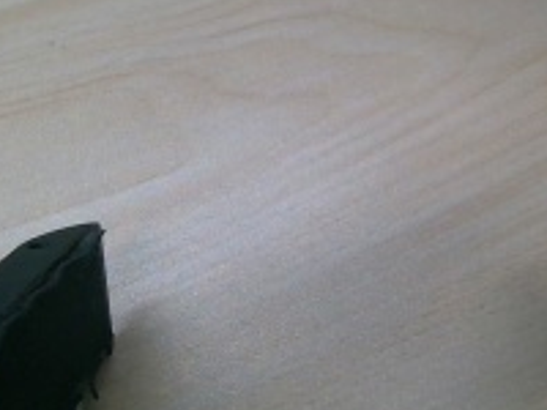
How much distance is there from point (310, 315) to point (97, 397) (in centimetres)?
3.9

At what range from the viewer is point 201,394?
0.101m

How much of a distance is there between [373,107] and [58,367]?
8.3 cm

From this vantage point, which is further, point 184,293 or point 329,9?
point 329,9

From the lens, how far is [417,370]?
0.101 meters

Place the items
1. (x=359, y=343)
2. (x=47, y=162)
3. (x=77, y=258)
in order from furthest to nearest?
(x=47, y=162), (x=359, y=343), (x=77, y=258)

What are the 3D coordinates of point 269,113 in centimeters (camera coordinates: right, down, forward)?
(-0.1, -2.0, 12.9)

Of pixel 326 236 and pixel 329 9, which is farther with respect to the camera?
pixel 329 9

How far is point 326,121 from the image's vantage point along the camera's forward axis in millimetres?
127

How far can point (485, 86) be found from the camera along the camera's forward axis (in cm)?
12.9

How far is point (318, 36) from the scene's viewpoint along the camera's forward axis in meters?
0.139

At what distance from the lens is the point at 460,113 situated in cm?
12.6

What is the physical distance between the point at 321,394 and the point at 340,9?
0.296 ft

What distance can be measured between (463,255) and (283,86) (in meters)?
0.054

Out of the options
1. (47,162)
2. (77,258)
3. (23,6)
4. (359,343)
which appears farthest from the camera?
(23,6)

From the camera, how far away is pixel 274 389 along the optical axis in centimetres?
10.1

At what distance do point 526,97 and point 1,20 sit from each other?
12.3cm

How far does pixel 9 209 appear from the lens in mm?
120

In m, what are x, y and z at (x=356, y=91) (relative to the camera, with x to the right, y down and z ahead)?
(0.018, -0.025, 0.130)

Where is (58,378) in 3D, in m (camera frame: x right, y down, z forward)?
(-0.027, 0.022, 0.076)

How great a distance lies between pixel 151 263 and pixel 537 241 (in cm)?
7.3

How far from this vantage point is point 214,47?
139mm

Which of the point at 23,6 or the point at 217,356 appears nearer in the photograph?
the point at 217,356
